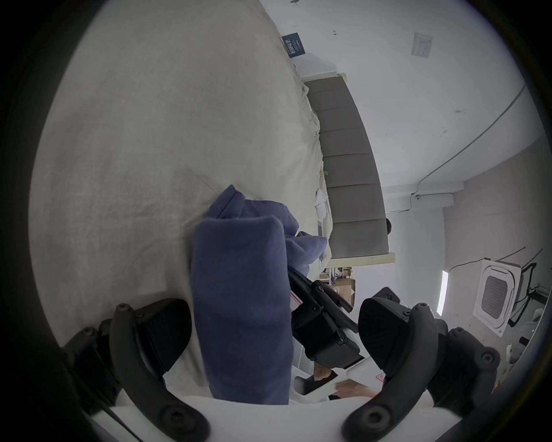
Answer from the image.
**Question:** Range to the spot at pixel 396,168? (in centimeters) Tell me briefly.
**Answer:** It's about 257.4 cm away.

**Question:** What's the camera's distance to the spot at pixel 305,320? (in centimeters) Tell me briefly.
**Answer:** 12.1 cm.

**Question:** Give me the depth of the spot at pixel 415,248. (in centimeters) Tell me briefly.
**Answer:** It's about 308.9 cm away.

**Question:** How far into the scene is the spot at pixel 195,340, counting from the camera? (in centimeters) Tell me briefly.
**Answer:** It's roughly 7.7 cm from the lens.

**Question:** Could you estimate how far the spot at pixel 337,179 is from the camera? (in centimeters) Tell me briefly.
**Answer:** Roughly 70.7 cm.

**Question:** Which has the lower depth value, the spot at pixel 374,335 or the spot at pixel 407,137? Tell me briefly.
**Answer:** That would be the spot at pixel 374,335.

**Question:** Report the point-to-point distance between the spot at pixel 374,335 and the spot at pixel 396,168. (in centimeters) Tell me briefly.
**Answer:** It's about 360.4 cm.

